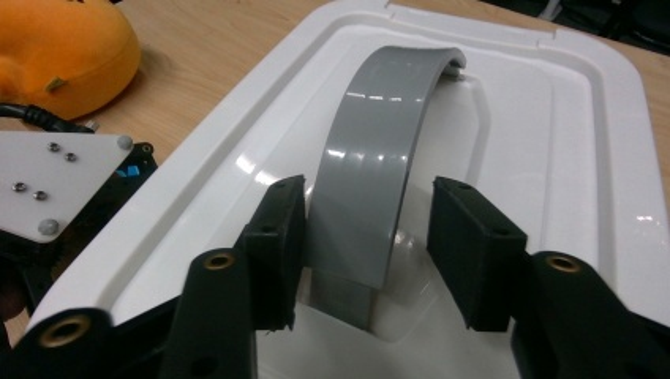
> Estimate the camera's range to the point at [569, 21]. Use metres.
1.641 m.
> What distance separates the point at [569, 21] from the point at [76, 273]? Use metres.
2.121 m.
> Which is further off, the point at [76, 273] or the point at [255, 236]?
The point at [76, 273].
> How far from the camera would you say the point at [182, 93] is? Use metres.
0.365 m.
> Give me the depth of the point at [182, 54]. Use metres.
0.409 m.
> How far does the camera sit from the point at [78, 105]? Use metres.
0.319 m.
> Is the point at [544, 261] in excess of 0.2 m from the lens?
No.
